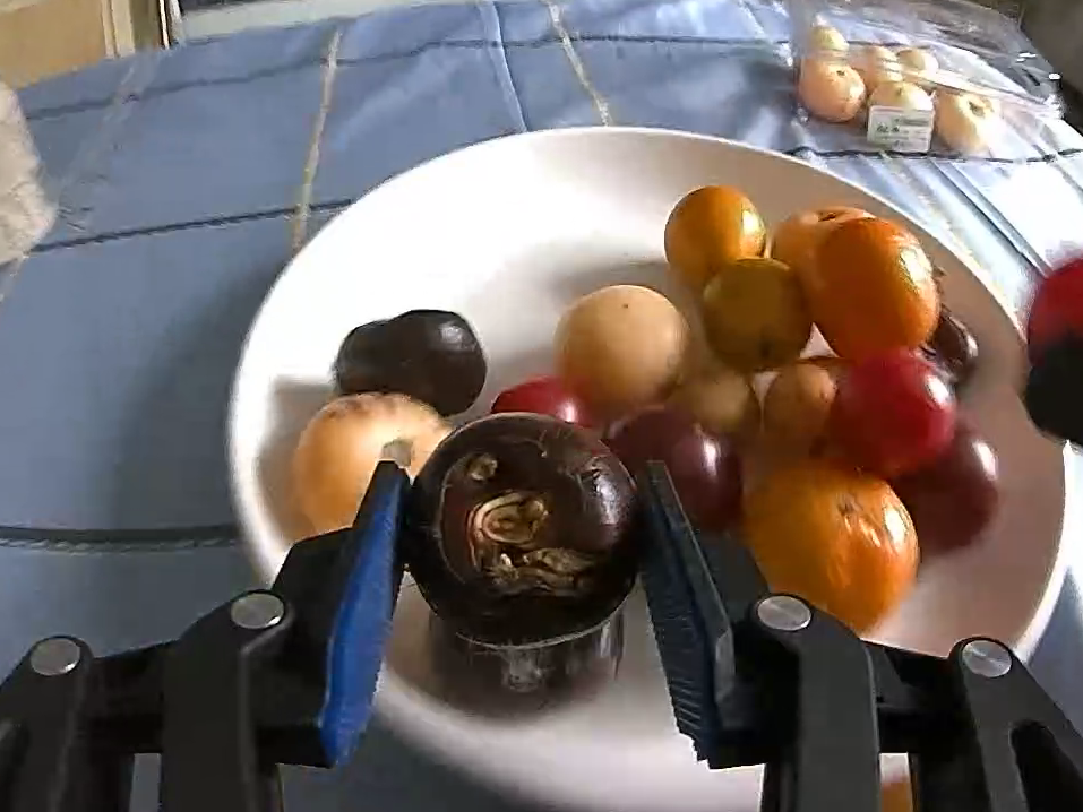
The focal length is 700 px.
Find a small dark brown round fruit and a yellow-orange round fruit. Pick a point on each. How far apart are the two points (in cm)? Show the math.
Small dark brown round fruit: at (522, 521), depth ≈ 10.2 cm
Yellow-orange round fruit: at (831, 536), depth ≈ 13.7 cm
Difference in the image plane ≈ 7.0 cm
Depth difference = 13.7 - 10.2 = 3.5 cm
Distance = √(difference in the image plane² + depth difference²) = √(7.0² + 3.5²) = 7.8 cm
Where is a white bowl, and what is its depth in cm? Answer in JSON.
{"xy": [497, 231], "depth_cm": 27.0}
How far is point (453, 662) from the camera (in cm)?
13.6
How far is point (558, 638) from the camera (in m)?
0.104
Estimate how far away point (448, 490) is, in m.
0.107
